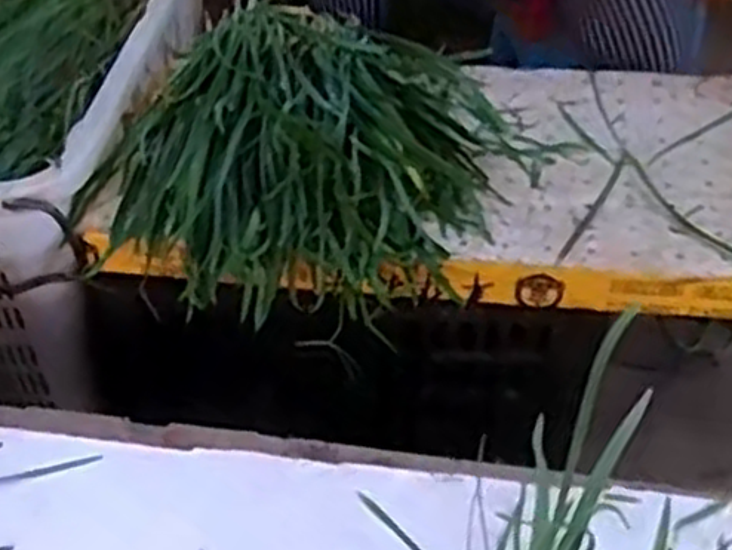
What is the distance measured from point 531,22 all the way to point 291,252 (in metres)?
0.599

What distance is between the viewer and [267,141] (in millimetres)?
876

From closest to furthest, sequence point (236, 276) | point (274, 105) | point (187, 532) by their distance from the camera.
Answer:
1. point (187, 532)
2. point (236, 276)
3. point (274, 105)

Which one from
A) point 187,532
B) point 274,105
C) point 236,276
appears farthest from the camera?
point 274,105

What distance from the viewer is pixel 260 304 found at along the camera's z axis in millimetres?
809

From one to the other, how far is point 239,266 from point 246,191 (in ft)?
0.251

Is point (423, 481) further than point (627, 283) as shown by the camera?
No

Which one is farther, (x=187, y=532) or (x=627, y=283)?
(x=627, y=283)

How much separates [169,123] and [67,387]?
285 mm

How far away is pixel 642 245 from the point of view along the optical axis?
2.756 feet

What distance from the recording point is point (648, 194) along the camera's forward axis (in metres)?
0.894

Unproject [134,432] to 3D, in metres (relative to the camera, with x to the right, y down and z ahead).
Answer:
(-0.167, 0.113, 0.719)

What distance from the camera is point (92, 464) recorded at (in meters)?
0.686

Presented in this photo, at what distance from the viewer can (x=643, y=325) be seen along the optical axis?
3.791 ft

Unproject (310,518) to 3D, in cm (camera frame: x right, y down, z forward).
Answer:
(-3.6, 15.6, 64.3)

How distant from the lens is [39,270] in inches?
35.53

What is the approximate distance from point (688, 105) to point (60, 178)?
1.929ft

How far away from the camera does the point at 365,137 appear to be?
0.870 m

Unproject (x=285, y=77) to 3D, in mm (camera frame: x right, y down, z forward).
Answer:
(-73, -178, 926)

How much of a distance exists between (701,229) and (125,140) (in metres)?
0.514

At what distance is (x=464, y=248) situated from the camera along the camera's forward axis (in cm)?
84.2

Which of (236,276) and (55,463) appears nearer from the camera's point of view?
(55,463)

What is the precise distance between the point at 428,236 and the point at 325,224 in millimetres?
88
